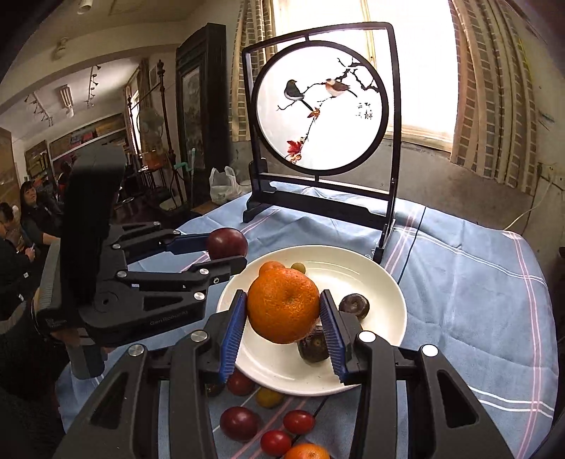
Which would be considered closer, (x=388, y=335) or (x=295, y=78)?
(x=388, y=335)

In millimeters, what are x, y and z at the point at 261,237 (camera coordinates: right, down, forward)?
(-47, -5, 455)

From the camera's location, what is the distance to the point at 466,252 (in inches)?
14.14

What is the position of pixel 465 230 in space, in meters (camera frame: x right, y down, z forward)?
(0.479, -0.027, 0.424)

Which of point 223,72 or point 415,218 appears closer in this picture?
point 415,218

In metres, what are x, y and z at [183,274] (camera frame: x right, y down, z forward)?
(-0.070, 0.024, 0.138)

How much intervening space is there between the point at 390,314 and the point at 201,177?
170.7cm

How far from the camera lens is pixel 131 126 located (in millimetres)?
2890

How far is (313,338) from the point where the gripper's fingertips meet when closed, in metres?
0.123

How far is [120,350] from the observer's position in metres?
0.230

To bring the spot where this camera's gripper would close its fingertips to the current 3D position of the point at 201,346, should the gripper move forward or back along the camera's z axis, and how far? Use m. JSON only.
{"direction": "back", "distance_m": 0.057}

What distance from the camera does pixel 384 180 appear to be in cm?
100.8

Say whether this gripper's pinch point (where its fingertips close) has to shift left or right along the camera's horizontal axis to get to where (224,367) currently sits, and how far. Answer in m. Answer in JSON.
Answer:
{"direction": "left", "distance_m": 0.024}

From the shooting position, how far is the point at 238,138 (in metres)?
1.142

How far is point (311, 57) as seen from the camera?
12.41 inches

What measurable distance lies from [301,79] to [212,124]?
4.094ft

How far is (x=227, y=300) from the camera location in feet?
0.970

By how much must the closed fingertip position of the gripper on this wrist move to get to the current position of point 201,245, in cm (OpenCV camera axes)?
(-8.1, -3.2, 7.2)

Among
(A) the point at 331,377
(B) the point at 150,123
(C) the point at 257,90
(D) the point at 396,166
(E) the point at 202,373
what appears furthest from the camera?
(B) the point at 150,123

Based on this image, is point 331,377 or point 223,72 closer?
point 331,377

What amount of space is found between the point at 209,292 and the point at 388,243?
0.366 meters

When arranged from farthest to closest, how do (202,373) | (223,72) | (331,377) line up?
(223,72)
(331,377)
(202,373)

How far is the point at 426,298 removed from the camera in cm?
28.9

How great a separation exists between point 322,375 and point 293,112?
0.466 metres

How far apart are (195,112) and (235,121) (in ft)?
2.003

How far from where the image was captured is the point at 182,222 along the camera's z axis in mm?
1962

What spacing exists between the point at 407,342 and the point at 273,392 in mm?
183
